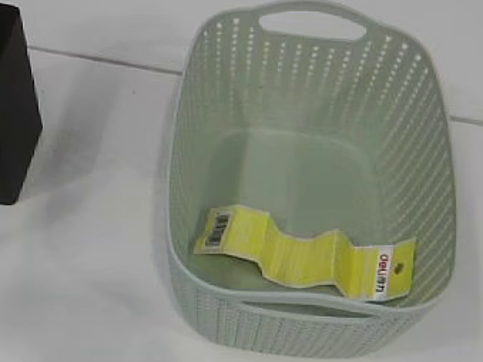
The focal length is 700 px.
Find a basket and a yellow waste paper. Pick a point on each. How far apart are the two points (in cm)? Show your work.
Basket: at (319, 131), depth: about 50.6 cm
Yellow waste paper: at (374, 272), depth: about 43.6 cm
Gap across the image: about 10.4 cm
Depth gap = 50.6 - 43.6 = 7.0 cm
Total distance = sqrt(gap across the image^2 + depth gap^2) = sqrt(10.4^2 + 7.0^2) = 12.5 cm
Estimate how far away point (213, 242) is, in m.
0.436
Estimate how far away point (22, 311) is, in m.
0.421
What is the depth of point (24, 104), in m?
0.446
